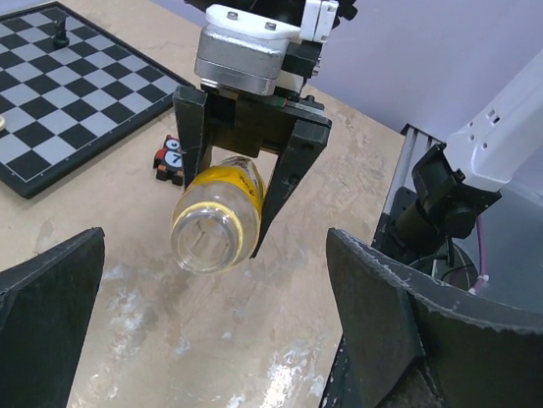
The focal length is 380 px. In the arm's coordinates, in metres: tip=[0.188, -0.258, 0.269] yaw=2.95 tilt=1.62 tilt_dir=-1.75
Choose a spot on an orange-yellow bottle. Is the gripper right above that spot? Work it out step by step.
Orange-yellow bottle: at (216, 219)
Where the gripper would land: (203, 269)
Gap right in the image ≈ 0.001 m
Gap up in the image ≈ 0.014 m
Image right, in the arm's axes = (cos(yaw), sin(yaw)) = (cos(2.95), sin(2.95)) = (-0.982, 0.190)
Image up, in the arm's axes = (-sin(yaw), cos(yaw)) = (-0.190, -0.982)
Move = gap right · image right + gap up · image up = 0.001 · (-0.982, 0.190) + 0.014 · (-0.190, -0.982) = (-0.004, -0.014) m
New position = tip + move = (0.188, -0.258) + (-0.004, -0.014) = (0.184, -0.272) m
Length of the move = √((-0.004)² + (-0.014)²) = 0.015 m
Lined up (within 0.02 m)? 0.015 < 0.02, so yes
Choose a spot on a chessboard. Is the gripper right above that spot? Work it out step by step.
Chessboard: at (70, 101)
Where the gripper would land: (203, 269)
Gap right in the image ≈ -0.166 m
Gap up in the image ≈ 0.352 m
Image right, in the arm's axes = (cos(yaw), sin(yaw)) = (cos(2.95), sin(2.95)) = (-0.982, 0.190)
Image up, in the arm's axes = (-sin(yaw), cos(yaw)) = (-0.190, -0.982)
Move = gap right · image right + gap up · image up = -0.166 · (-0.982, 0.190) + 0.352 · (-0.190, -0.982) = (0.096, -0.377) m
New position = tip + move = (0.188, -0.258) + (0.096, -0.377) = (0.284, -0.635) m
Length of the move = √(0.096² + (-0.377)²) = 0.389 m
Lined up (within 0.02 m)? 0.389 ≥ 0.02, so no
